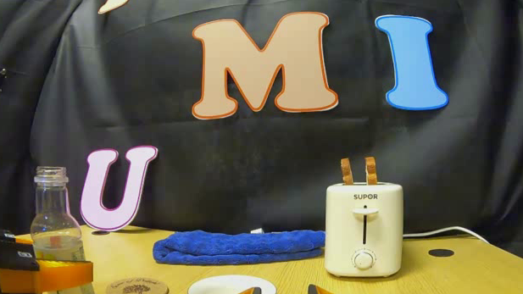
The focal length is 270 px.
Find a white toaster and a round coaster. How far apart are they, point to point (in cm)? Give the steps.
White toaster: pixel (363, 230), depth ≈ 40.2 cm
Round coaster: pixel (136, 289), depth ≈ 32.4 cm
Offset across the image ≈ 35.3 cm
Depth offset = 40.2 − 32.4 = 7.8 cm
Distance = √(offset across the image² + depth offset²) = √(35.3² + 7.8²) = 36.2 cm
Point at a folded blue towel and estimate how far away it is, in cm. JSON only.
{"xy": [237, 245], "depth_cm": 52.8}
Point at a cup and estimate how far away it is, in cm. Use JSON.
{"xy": [230, 289], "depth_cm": 26.3}
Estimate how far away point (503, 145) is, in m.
0.522
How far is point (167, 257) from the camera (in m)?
0.469
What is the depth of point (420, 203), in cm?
61.6
